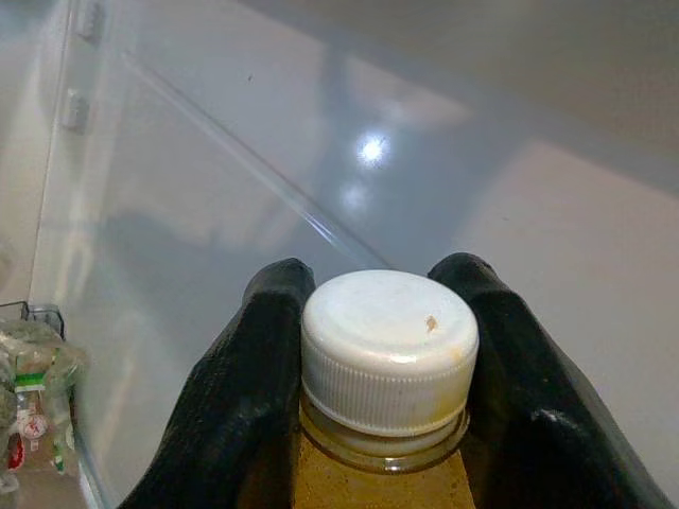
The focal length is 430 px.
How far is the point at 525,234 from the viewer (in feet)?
0.533

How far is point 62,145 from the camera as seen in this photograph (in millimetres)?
440

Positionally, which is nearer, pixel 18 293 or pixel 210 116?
pixel 210 116

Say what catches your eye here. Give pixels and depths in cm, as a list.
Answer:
- bottle (387, 345): 6.2 cm

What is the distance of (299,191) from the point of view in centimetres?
24.2

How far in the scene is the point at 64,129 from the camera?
43.4 centimetres

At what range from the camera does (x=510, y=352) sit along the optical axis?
0.201 feet

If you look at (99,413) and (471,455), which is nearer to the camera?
(471,455)

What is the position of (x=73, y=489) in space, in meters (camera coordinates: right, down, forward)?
(-0.246, 0.224, 0.404)

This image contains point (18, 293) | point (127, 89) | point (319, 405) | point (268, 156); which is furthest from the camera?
point (18, 293)

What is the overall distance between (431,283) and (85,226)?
1.490ft

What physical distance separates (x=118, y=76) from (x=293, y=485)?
41.4 centimetres

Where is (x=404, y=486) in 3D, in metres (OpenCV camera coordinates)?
(0.011, 0.037, 0.067)

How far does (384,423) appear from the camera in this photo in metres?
0.061

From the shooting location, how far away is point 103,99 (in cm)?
39.5

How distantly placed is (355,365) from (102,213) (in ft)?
1.405

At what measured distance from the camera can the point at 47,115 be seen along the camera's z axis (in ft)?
1.455

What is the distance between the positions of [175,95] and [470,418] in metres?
0.332
